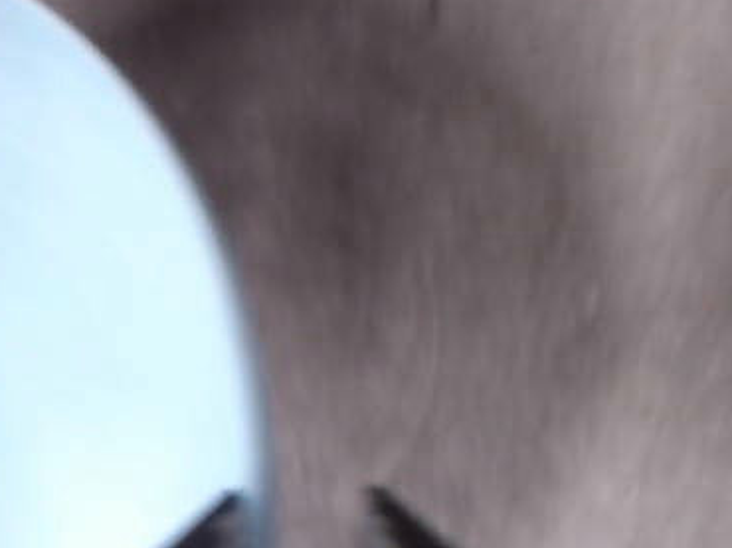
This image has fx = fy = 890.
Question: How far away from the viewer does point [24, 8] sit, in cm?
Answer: 15.6 cm, roughly.

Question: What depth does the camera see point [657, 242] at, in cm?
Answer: Maybe 21.8 cm.

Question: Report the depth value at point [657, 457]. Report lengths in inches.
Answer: Somewhere near 8.3 in.

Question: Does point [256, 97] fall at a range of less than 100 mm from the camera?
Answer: no

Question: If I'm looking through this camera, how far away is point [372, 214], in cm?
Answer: 24.0 cm, roughly.

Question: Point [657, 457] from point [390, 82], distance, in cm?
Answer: roughly 11.6 cm

